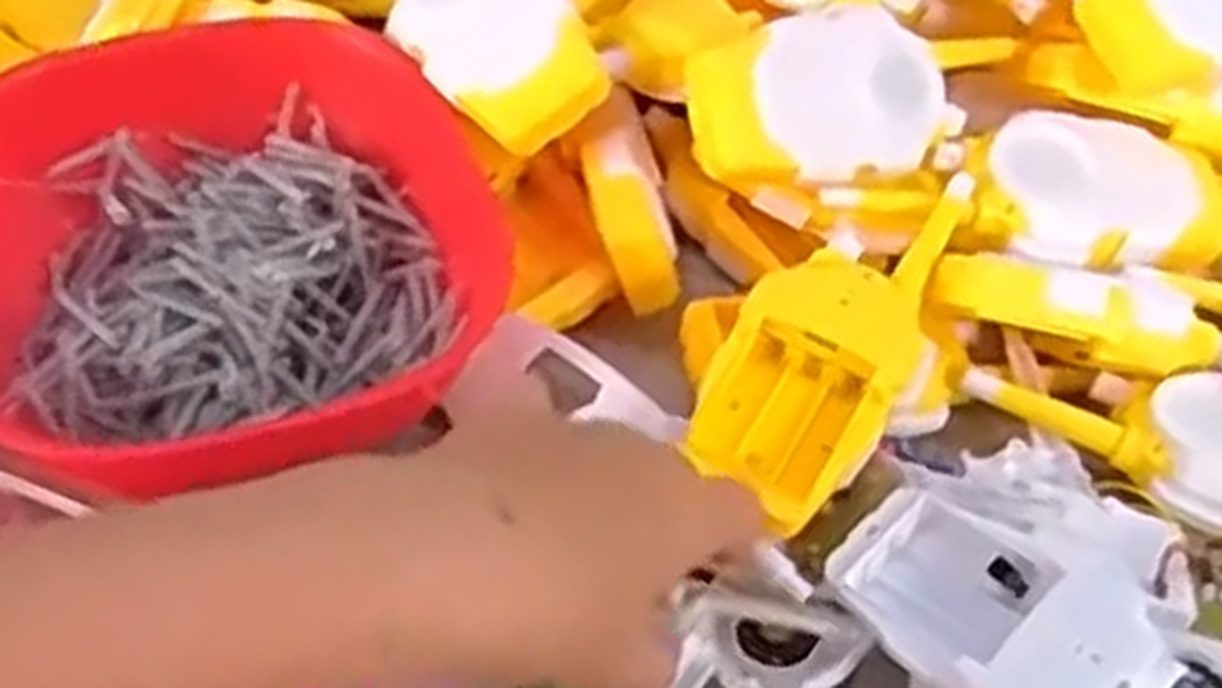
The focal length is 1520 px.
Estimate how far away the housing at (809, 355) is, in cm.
56.0
